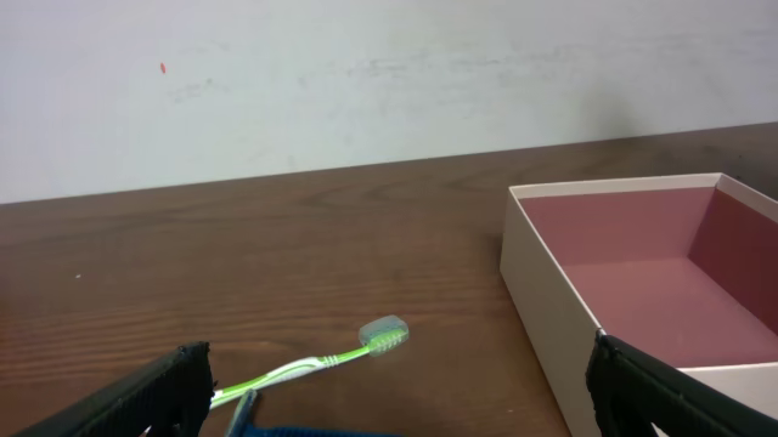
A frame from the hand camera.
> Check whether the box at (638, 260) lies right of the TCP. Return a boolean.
true
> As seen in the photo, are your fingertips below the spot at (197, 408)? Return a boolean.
False.
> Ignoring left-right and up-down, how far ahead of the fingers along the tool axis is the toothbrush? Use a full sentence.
To be level with the toothbrush, the gripper must still advance 6.7 inches.
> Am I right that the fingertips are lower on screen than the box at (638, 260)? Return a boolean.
True.
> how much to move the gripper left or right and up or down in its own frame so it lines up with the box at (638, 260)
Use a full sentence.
The in-plane displacement from the gripper axis to the box at (638, 260) amounts to 9.6 inches right and 5.3 inches down.
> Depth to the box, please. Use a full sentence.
The scene depth at the box is 15.3 inches.
